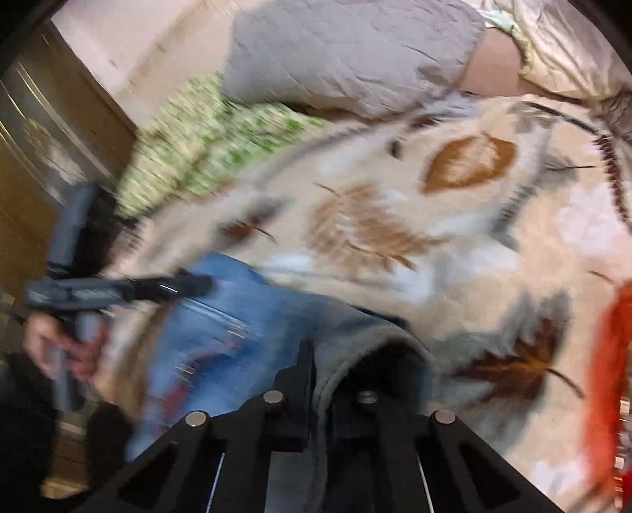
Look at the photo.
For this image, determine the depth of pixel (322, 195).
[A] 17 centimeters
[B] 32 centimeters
B
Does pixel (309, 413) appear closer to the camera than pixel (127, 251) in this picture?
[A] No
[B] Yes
B
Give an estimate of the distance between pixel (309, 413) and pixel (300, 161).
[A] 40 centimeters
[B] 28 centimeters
A
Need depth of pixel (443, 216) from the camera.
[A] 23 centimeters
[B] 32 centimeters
A
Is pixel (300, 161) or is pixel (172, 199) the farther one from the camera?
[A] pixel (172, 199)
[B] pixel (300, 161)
A
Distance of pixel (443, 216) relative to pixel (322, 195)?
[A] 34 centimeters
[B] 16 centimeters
B
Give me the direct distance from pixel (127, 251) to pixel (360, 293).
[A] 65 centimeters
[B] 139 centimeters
A
